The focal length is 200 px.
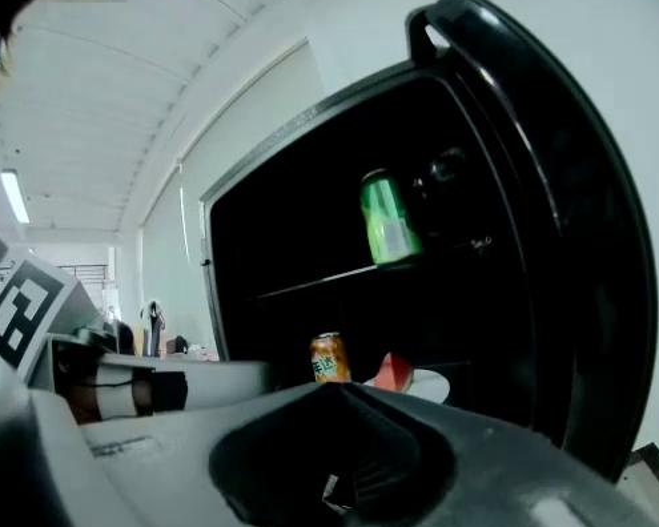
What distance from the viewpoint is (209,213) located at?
0.867 ft

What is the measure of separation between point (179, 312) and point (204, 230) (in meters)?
2.125

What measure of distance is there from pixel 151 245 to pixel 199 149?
5.460 ft

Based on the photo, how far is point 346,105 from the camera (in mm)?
162

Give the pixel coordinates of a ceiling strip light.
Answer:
(12, 196)

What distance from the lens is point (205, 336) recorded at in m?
1.484

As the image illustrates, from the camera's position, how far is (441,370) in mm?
352

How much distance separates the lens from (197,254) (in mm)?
1501

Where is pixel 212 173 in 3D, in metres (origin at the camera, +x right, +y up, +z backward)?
(-0.901, 0.703, -1.385)

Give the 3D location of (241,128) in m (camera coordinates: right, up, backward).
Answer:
(-0.607, 0.940, -1.210)

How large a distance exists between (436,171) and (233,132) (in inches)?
63.17

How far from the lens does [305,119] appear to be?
7.25 inches

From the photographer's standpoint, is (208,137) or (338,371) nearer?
(338,371)

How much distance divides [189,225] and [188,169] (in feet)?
1.925

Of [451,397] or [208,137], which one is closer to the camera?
[451,397]

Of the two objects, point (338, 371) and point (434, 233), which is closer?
point (434, 233)

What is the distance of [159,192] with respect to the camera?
2090 mm

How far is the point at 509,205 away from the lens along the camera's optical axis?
100mm
